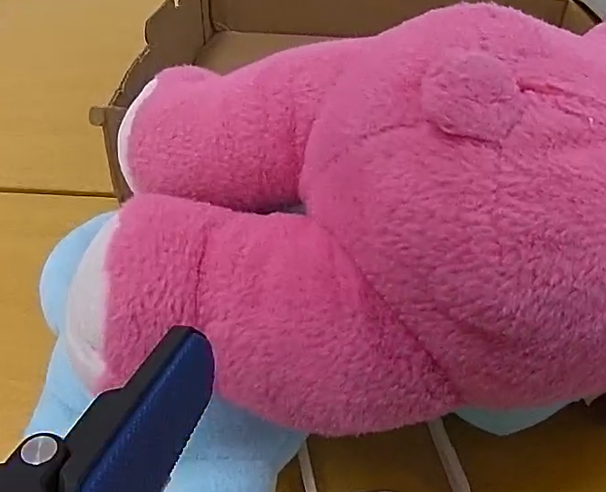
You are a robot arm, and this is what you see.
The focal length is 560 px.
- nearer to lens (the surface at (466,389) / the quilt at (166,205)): not in this picture
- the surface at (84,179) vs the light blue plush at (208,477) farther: the surface at (84,179)
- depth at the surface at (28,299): 34 cm
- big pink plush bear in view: yes
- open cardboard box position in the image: (235,14)
